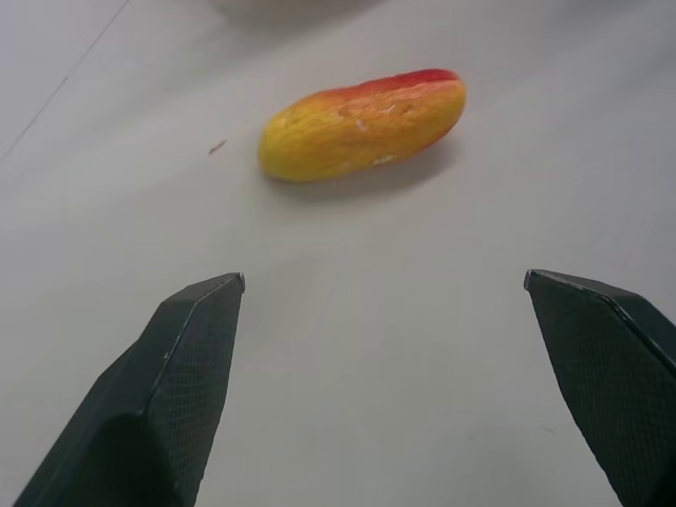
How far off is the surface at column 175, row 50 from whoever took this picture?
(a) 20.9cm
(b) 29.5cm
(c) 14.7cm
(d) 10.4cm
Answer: (b)
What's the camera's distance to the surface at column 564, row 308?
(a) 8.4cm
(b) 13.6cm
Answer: (a)
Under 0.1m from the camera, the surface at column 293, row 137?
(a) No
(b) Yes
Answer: (a)
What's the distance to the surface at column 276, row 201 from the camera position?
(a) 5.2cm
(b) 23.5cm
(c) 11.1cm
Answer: (b)
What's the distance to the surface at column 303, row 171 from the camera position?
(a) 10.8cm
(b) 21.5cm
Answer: (b)
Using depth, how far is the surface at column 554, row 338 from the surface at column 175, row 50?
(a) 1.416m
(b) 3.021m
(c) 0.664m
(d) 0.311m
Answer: (d)
